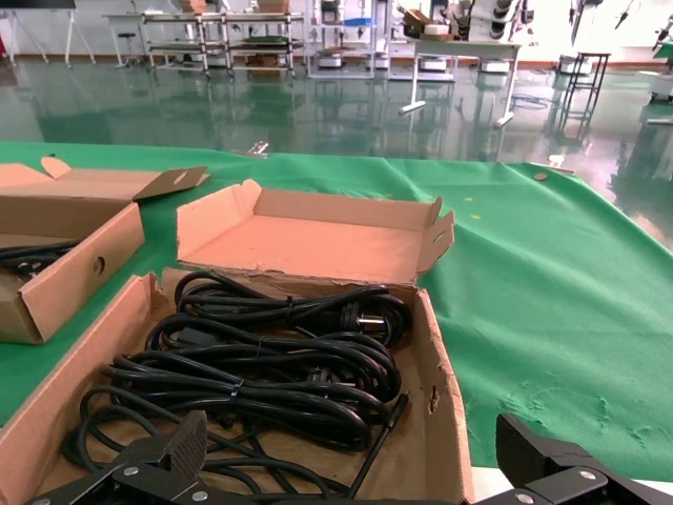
The distance from the camera to the surface at <215, 228> is 0.46 m.
Of the surface at <475, 25> and the surface at <577, 121>, the one sitting further away is the surface at <577, 121>.
In the real scene, the surface at <427, 33> and the surface at <250, 349> are separated by 2.95 m, point to point.
Relative to the camera, the surface at <427, 33> sits at a depth of 2.72 m.
Measured from the camera, the surface at <218, 124> is 3.28 m away.
The z-distance from the camera to the surface at <170, 16> is 4.41 m.
